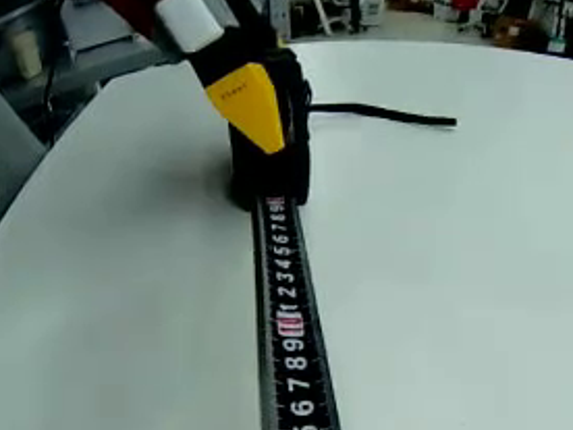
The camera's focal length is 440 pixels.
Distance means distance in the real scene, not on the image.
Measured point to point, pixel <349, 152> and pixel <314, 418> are 220mm apart.
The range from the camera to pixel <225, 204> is 272mm.
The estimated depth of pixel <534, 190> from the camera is 270mm.
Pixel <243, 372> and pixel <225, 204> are 128mm apart.
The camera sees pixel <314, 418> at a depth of 132mm.
